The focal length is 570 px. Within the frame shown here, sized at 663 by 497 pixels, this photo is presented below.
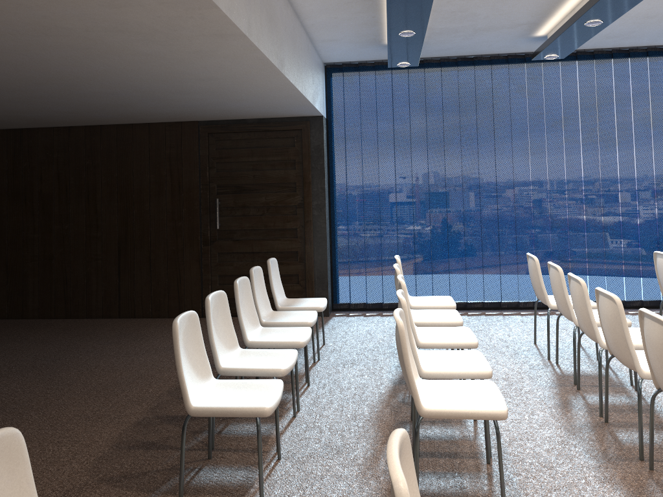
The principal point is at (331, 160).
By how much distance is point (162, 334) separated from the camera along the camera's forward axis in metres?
6.29

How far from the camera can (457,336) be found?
13.6 feet

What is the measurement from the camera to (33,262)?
729 cm

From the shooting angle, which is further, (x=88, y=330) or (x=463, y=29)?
(x=88, y=330)

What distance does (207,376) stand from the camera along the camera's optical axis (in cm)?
326

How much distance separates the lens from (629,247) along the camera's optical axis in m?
6.77

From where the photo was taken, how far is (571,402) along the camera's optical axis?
4.02 m

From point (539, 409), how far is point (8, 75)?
14.7 ft

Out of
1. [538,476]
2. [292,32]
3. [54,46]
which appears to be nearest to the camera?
[538,476]

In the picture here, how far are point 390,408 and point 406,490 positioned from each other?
289cm

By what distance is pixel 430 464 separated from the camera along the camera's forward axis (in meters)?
3.18

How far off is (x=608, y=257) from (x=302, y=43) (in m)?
4.46

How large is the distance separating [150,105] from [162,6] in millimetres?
3259

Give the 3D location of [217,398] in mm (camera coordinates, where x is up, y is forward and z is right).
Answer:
(-1282, 3063, -613)

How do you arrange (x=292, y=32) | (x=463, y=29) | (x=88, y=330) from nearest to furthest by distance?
(x=292, y=32) < (x=463, y=29) < (x=88, y=330)

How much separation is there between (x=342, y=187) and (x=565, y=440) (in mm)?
4182

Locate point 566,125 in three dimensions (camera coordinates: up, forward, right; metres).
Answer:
(0.43, 6.89, 2.85)

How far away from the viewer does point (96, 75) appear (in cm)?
424

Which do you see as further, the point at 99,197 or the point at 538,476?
the point at 99,197

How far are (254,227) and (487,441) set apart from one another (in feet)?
14.3

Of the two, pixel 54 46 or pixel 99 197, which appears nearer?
pixel 54 46

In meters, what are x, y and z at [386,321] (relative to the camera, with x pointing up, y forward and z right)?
(-1.86, 6.58, 0.63)

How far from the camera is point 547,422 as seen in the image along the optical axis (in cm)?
369
